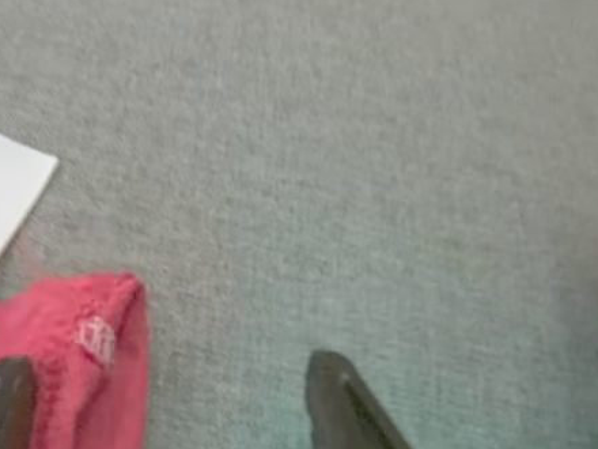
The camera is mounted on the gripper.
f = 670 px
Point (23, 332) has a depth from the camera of 10 cm.
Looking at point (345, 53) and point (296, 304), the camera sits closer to point (296, 304).
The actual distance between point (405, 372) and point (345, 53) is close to 9 cm.
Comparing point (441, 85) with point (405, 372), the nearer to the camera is point (405, 372).
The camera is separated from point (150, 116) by 15 cm.
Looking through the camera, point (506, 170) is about 18 cm away.
